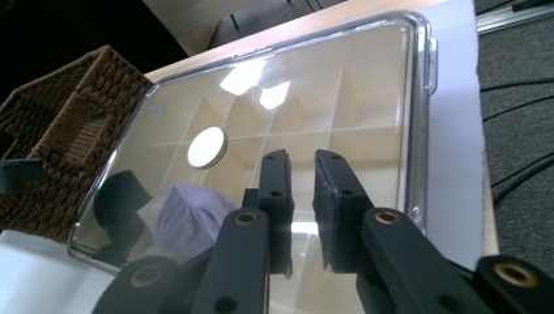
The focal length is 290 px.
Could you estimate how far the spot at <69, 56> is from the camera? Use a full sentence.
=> The z-distance from the camera to the spot at <69, 56> is 133.5 cm.
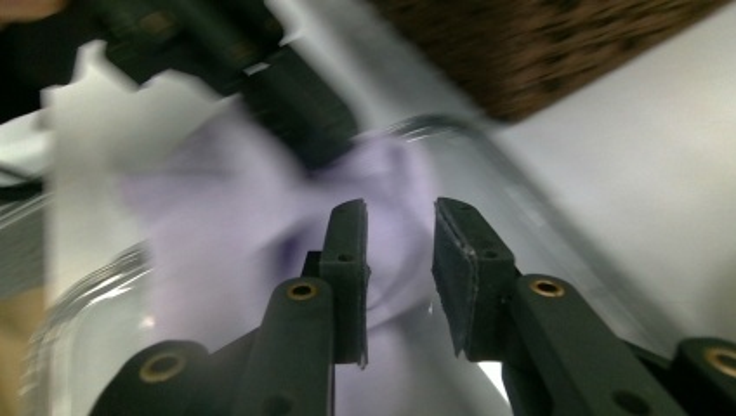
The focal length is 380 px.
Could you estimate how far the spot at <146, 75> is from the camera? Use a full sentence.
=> The z-distance from the camera to the spot at <146, 75> is 10.5 cm.
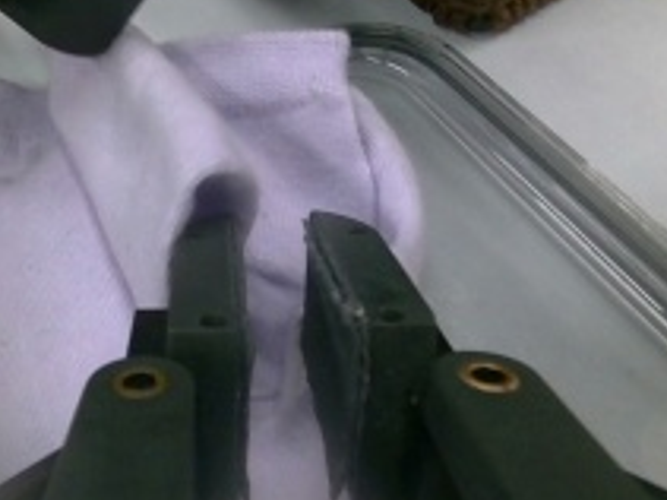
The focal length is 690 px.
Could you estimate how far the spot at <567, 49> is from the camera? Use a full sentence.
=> The z-distance from the camera to the spot at <567, 49> is 17.0 cm.
